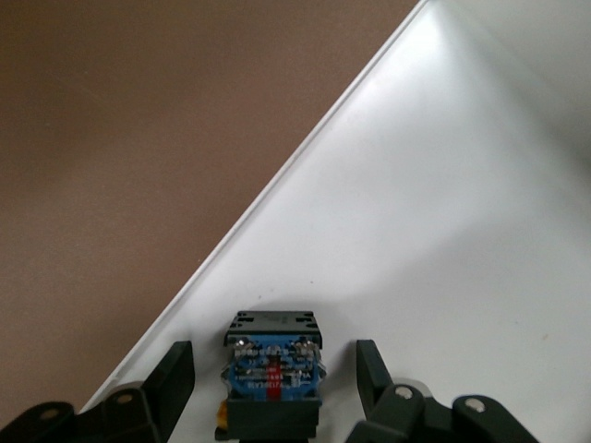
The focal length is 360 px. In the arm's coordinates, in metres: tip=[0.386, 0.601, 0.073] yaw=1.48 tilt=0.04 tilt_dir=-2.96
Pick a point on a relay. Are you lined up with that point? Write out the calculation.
Relay: at (274, 370)
Spot straight below the gripper: (274, 352)
Error right in the picture: about 0.002 m
Error up in the picture: about 0.007 m, after correcting for the viewing angle (in raw pixels, the point is below the landing spot)
Picture right, in the arm's axes = (cos(yaw), sin(yaw)) = (cos(1.48), sin(1.48)) = (0.091, 0.996)
Picture up, in the arm's axes = (-sin(yaw), cos(yaw)) = (-0.996, 0.091)
Move = error right * picture right + error up * picture up = 0.002 * (0.091, 0.996) + 0.007 * (-0.996, 0.091) = (-0.007, 0.003) m
Target = tip + move = (0.386, 0.601) + (-0.007, 0.003) = (0.379, 0.604) m
Distance to move = sqrt((-0.007)^2 + 0.003^2) = 0.008 m
Lined up (within 0.02 m)? 0.008 < 0.02, so yes
